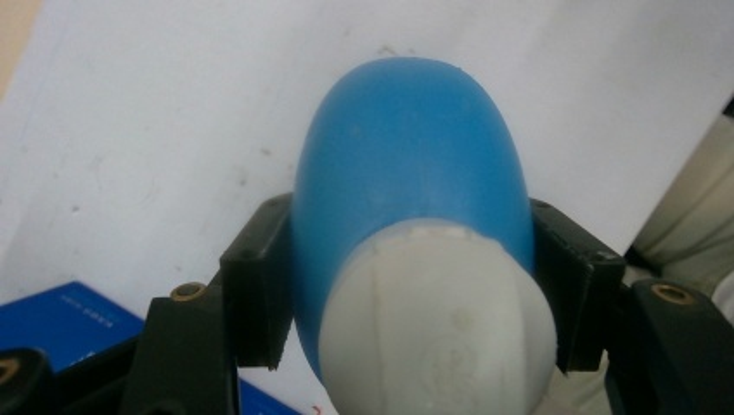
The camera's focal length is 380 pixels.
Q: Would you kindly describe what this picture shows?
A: A black gripper is holding a rounded blue object with a white cap above a scuffed white surface.
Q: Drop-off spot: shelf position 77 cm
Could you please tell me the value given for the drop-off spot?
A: The drop-off spot is given as shelf position 77 cm.
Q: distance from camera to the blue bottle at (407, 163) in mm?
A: 80
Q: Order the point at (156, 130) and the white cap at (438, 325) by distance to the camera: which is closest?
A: white cap
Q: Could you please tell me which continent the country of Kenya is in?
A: Kenya is in Africa.
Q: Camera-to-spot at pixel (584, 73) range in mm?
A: 280
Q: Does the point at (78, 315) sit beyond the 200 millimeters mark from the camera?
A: yes
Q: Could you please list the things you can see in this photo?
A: I can see a blue bottle-like object with a white cap, black gripper jaws, a white surface, a flat dark blue item with small print, and some beige material.
